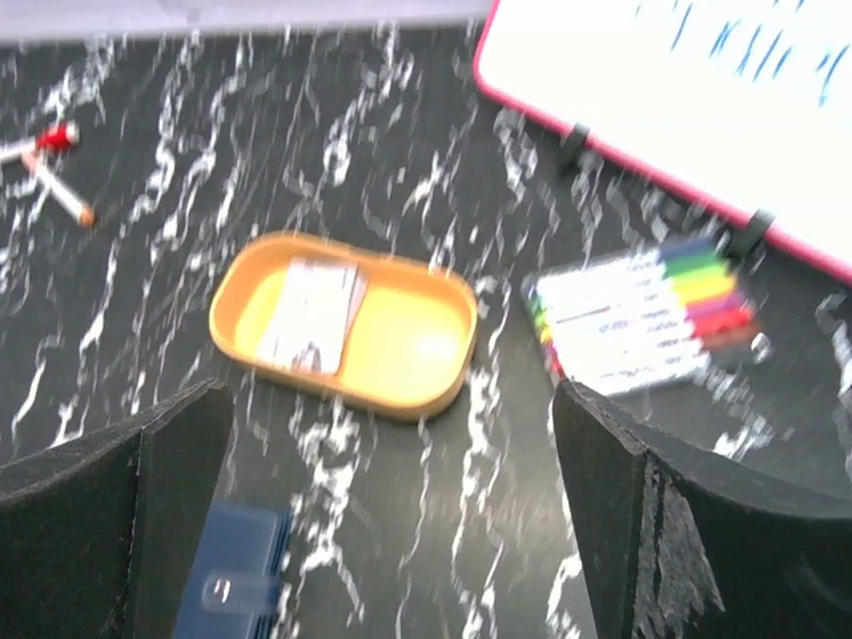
How far must the jaws travel forward to reach the level of the orange tray @ (412, 336), in cm? Leave out the unit. 18.8
Could you tell me how far to the left or right the orange tray @ (412, 336) is from the fingers, in cm? right: 0.5
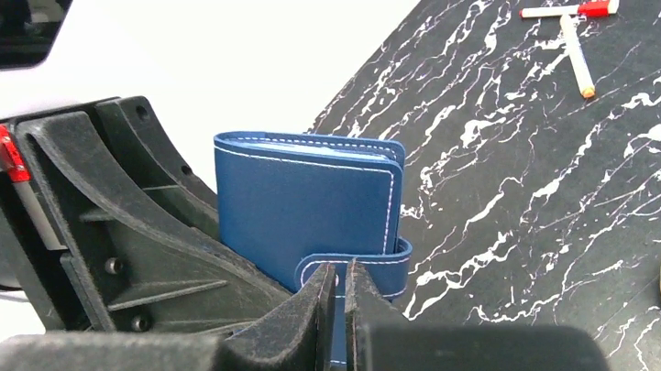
How far must the jaws travel forward to reach the level of the card holder @ (309, 187), in cm? Leave out the unit. 2.4
Could you tell me how far to the left or right the card holder @ (309, 187) is from the fingers, in cm? left: 1.1
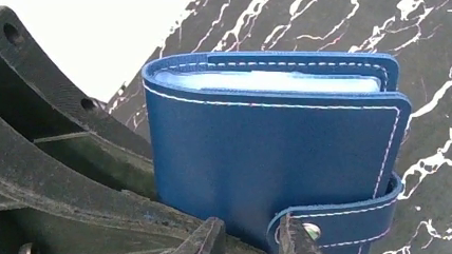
How far must the jaws travel forward to reach the level of the card holder @ (277, 125), in cm? Leave out the unit. 1.0
Could you tell me how far to the left or right the card holder @ (277, 125) is from the fingers, in cm? right: 0.9
